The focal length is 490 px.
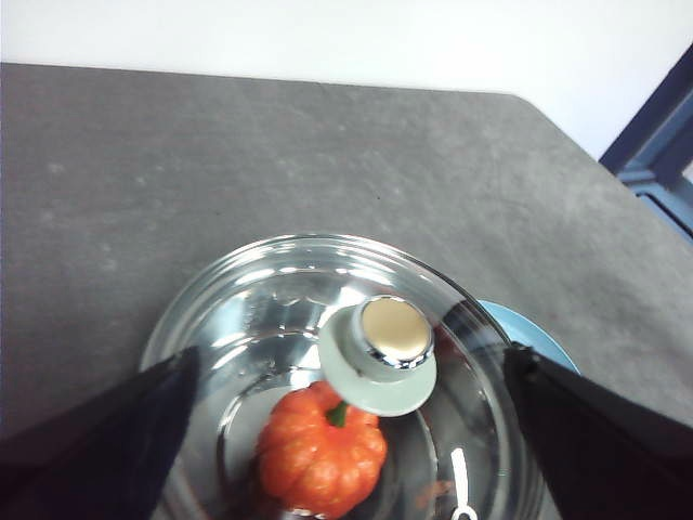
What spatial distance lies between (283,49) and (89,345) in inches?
20.99

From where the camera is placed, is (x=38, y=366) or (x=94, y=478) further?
(x=38, y=366)

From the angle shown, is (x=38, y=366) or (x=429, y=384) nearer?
(x=429, y=384)

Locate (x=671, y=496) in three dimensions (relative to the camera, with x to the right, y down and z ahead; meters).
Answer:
(0.047, 0.035, 0.073)

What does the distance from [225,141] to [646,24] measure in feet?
3.332

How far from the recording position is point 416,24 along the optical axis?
0.830m

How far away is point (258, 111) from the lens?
718 mm

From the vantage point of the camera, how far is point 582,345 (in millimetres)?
605

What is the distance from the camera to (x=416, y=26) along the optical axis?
83.2 cm

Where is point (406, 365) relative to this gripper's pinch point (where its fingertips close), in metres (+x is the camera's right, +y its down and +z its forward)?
(0.026, 0.025, 0.112)

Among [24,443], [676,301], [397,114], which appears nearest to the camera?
[24,443]

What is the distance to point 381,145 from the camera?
771 mm

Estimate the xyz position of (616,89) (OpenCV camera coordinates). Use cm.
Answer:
(65.8, -43.1, 124.2)

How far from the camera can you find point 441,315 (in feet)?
1.213

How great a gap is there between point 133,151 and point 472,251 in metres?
0.439

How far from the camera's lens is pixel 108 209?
1.639ft

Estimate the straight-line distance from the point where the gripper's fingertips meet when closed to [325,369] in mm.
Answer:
129

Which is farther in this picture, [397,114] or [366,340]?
[397,114]

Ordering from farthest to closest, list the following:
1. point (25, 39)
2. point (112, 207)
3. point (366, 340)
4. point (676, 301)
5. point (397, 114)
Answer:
point (397, 114)
point (676, 301)
point (25, 39)
point (112, 207)
point (366, 340)

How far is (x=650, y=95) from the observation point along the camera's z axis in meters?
1.328

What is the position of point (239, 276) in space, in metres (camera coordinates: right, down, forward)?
(-0.076, 0.011, 0.324)

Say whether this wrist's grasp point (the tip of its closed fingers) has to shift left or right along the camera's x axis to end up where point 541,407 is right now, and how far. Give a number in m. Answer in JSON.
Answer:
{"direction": "right", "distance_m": 0.042}

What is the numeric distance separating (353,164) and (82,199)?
353mm

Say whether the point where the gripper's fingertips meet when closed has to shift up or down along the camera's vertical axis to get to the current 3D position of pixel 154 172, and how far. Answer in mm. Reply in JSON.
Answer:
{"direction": "up", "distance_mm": 126}

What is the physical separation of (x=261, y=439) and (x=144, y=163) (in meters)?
0.389

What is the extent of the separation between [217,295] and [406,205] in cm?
41.6

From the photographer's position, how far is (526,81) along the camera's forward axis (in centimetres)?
108.8
